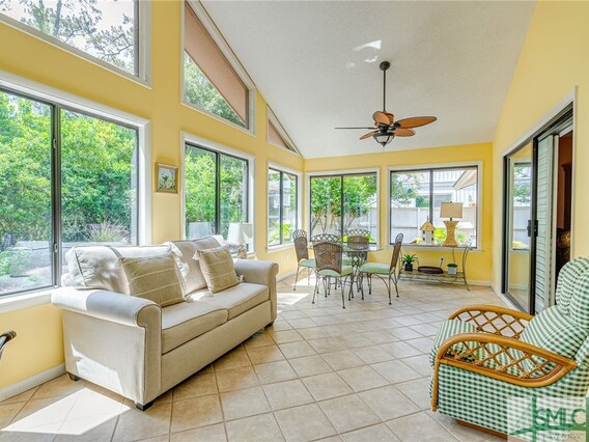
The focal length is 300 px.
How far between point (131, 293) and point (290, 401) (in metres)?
1.44

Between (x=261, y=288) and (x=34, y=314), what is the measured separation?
194 centimetres

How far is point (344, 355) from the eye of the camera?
9.35 feet

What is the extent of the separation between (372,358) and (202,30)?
453 cm

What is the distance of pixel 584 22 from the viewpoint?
2364 mm

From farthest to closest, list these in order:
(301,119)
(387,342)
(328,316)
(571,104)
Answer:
(301,119)
(328,316)
(387,342)
(571,104)

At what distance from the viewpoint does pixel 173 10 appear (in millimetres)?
3464

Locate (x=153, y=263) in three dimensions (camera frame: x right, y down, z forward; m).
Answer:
(-1.21, 0.36, 2.57)

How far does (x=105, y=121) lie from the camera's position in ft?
9.53

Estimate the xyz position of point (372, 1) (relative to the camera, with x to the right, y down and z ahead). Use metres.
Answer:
(0.87, -2.46, 3.45)

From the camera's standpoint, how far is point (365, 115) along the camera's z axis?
5331 mm

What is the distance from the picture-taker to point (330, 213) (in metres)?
7.04

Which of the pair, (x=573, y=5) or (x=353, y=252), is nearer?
(x=573, y=5)

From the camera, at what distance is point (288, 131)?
616 centimetres

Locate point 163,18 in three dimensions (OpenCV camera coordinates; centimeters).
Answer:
(-147, -227, 334)

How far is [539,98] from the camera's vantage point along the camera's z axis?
10.7ft

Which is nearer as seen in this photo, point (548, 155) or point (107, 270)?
point (107, 270)

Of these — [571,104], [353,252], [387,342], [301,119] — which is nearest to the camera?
[571,104]

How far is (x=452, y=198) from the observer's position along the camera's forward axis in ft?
19.7

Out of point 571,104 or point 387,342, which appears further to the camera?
point 387,342

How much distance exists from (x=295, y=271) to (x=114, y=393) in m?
4.51

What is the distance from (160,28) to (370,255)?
530 centimetres

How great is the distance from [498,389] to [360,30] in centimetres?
392
